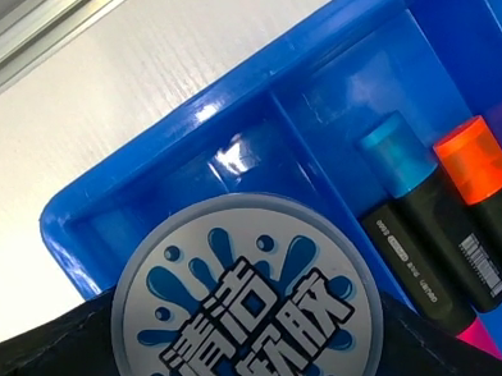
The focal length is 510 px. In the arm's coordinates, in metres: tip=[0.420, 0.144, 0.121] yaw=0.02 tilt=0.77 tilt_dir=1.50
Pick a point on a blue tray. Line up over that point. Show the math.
Blue tray: at (425, 42)
Going straight down, the gripper lands at: (249, 298)
Gap right in the image ≈ 0.086 m
Gap up in the image ≈ 0.100 m
Image right, in the arm's axes = (cos(yaw), sin(yaw)) = (cos(0.02), sin(0.02)) = (1.000, 0.020)
Image up, in the arm's axes = (-sin(yaw), cos(yaw)) = (-0.020, 1.000)
Move = gap right × image right + gap up × image up = 0.086 × (1.000, 0.020) + 0.100 × (-0.020, 1.000) = (0.084, 0.102) m
Goal = tip + move = (0.420, 0.144) + (0.084, 0.102) = (0.504, 0.246) m
Distance to move = √(0.084² + 0.102²) = 0.132 m
Lined up before the move (within 0.02 m)? 0.132 ≥ 0.02, so no
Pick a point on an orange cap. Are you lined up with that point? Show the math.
Orange cap: at (477, 164)
Going straight down, the gripper lands at: (249, 298)
Gap right in the image ≈ 0.108 m
Gap up in the image ≈ 0.043 m
Image right, in the arm's axes = (cos(yaw), sin(yaw)) = (cos(0.02), sin(0.02)) = (1.000, 0.020)
Image up, in the arm's axes = (-sin(yaw), cos(yaw)) = (-0.020, 1.000)
Move = gap right × image right + gap up × image up = 0.108 × (1.000, 0.020) + 0.043 × (-0.020, 1.000) = (0.107, 0.045) m
Goal = tip + move = (0.420, 0.144) + (0.107, 0.045) = (0.527, 0.189) m
Distance to move = √(0.107² + 0.045²) = 0.116 m
Lined up (within 0.02 m)? 0.116 ≥ 0.02, so no
